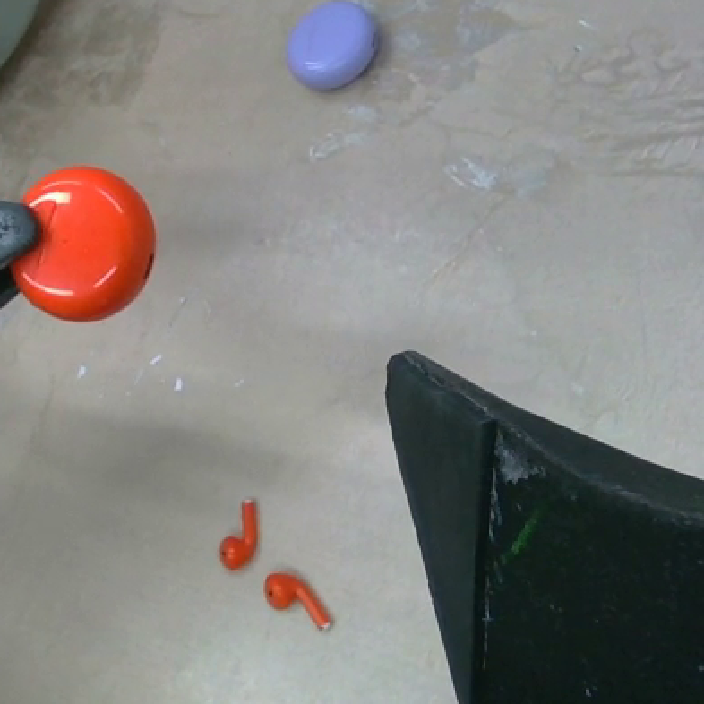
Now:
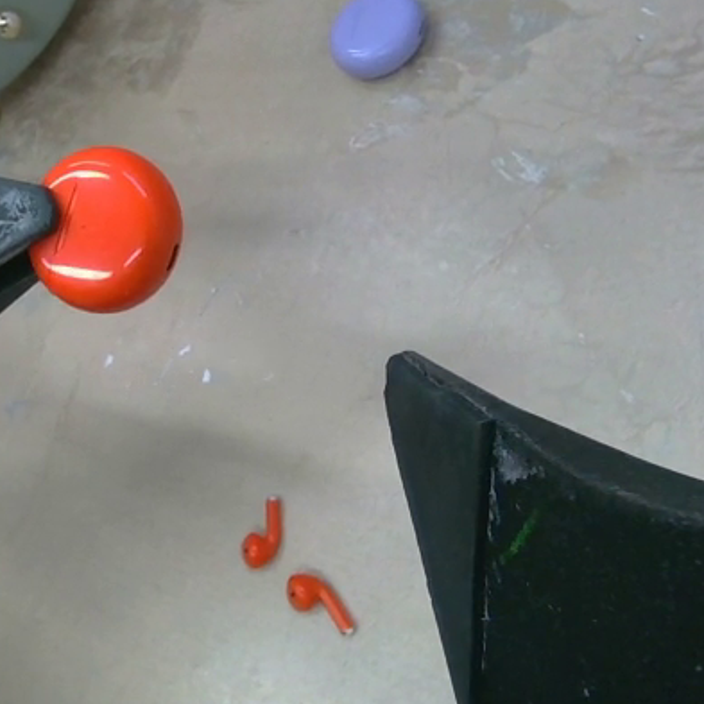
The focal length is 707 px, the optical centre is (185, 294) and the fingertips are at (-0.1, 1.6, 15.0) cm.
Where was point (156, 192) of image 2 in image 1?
[132, 208]
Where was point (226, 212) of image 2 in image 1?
[192, 222]
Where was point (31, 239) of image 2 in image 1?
[14, 254]
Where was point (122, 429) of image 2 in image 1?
[97, 439]
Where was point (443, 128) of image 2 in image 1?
[398, 136]
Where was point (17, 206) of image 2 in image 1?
out of view
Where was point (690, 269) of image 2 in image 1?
[631, 267]
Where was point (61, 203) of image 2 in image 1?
[42, 220]
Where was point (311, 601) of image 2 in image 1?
[288, 599]
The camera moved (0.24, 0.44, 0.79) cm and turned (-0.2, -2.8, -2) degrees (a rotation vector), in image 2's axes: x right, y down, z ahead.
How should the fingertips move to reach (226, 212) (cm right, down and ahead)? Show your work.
Same point in image 1: (192, 222)
Lens distortion: small
Without the rotation = (192, 222) rotated by (0.2, 2.8, 2) degrees = (229, 220)
Shift in y = 220 - 212 = 8 px, too small to triangulate
Depth by eye ≈ 40.2 cm
Right of the camera = (x - centre x) · depth / focal length = (226 - 185) · 40.2 / 707 = 2.3 cm
Down from the camera = (y - centre y) · depth / focal length = (212 - 294) · 40.2 / 707 = -4.7 cm
From the fingertips = (right, down, depth) - fingertips = (2.3, -4.7, 40.2) - (-0.1, 1.6, 15.0) = (2.4, -6.3, 25.2) cm
Between the fingers? no
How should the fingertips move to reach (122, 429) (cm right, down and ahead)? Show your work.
Same point in image 1: (97, 439)
Lens distortion: small
Without the rotation = (97, 439) rotated by (0.2, 2.8, 2) degrees = (127, 433)
Shift in x = 127 - 122 = 5 px, too small to triangulate
Depth by eye ≈ 39.7 cm
Right of the camera = (x - centre x) · depth / focal length = (122 - 185) · 39.7 / 707 = -3.5 cm
Down from the camera = (y - centre y) · depth / focal length = (429 - 294) · 39.7 / 707 = 7.6 cm
From the fingertips = (right, down, depth) - fingertips = (-3.5, 7.6, 39.7) - (-0.1, 1.6, 15.0) = (-3.4, 6.0, 24.7) cm
Between the fingers? no
